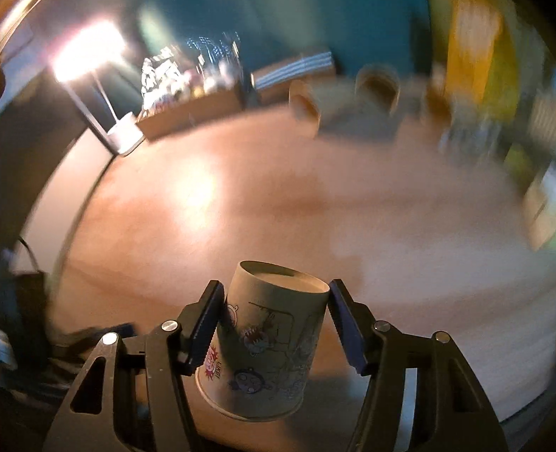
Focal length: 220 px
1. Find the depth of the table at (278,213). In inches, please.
Around 9.5 inches.
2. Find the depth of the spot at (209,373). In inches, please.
Around 3.9 inches.
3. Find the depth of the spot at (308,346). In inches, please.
Around 3.9 inches.
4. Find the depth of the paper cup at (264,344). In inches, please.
Around 3.6 inches.
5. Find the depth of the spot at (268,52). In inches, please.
Around 14.6 inches.
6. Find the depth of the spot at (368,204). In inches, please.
Around 8.7 inches.
